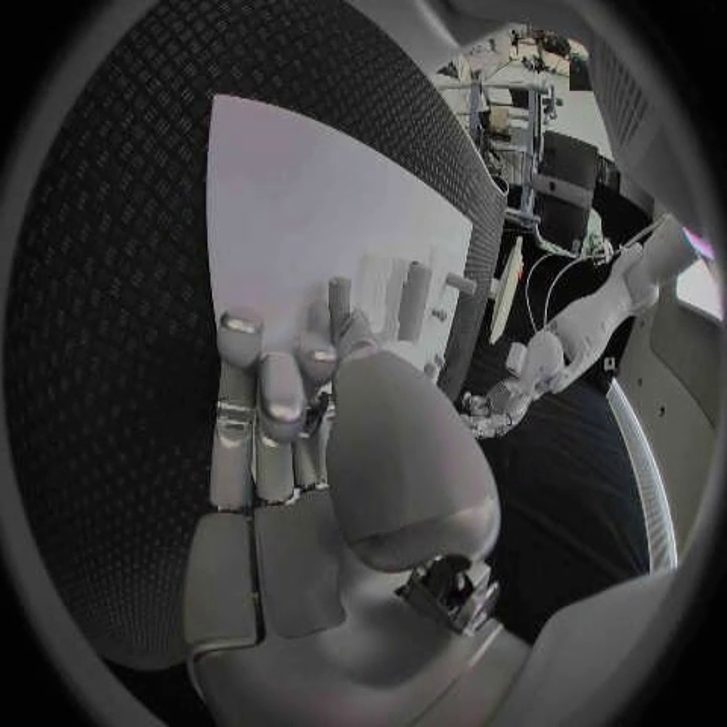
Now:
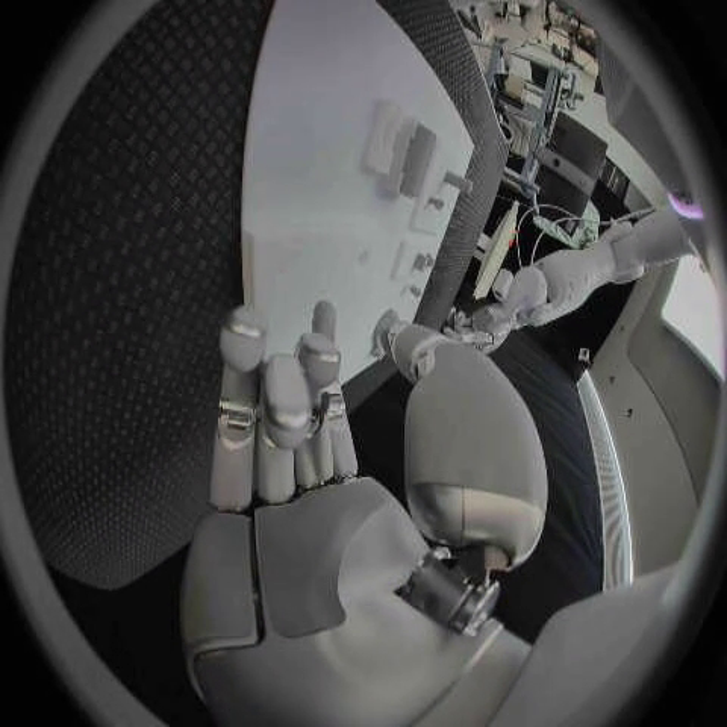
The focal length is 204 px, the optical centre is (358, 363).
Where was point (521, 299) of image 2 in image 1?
[537, 370]
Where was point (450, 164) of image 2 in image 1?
[450, 264]
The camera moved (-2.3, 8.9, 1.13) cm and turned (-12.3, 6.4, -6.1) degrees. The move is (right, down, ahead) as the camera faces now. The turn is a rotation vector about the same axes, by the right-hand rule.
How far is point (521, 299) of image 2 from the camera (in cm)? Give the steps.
Match in image 1: (537, 370)
Lens distortion: too large to triangulate
Depth ≈ 34.4 cm
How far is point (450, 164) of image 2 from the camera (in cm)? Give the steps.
Match in image 1: (450, 264)
Lens distortion: too large to triangulate
Depth ≈ 24.0 cm
